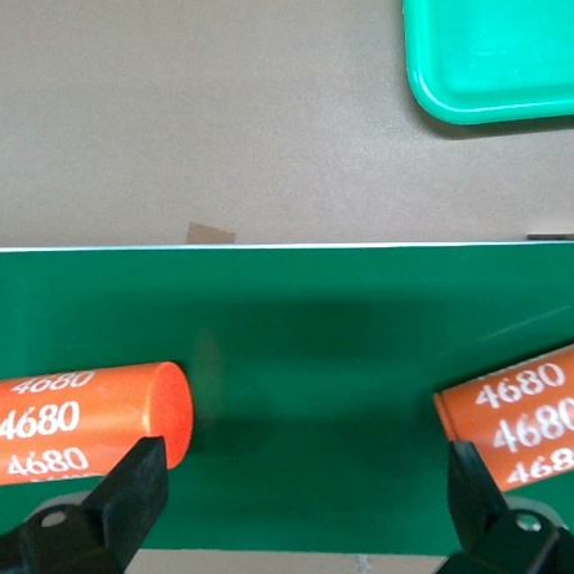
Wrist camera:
How far sideways, vertically and forward or back is the green tray at [512, 49] from the tool tip? A rough figure will do. -> 107 millimeters right, 175 millimeters up, 125 millimeters forward.
